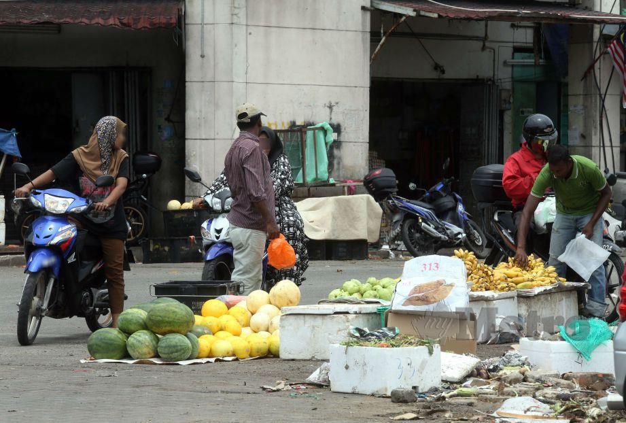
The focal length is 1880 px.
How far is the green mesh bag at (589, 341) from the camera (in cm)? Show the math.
Edge pixels: (559, 326), (590, 359)
Actual size ~ 30.2 cm
Size in pixels = sqrt((590 - 559)**2 + (359 - 326)**2) = 45 px
Distance = focal length * actual size / size in pixels = 1880 * 30.2 / 45 = 1261.7 cm
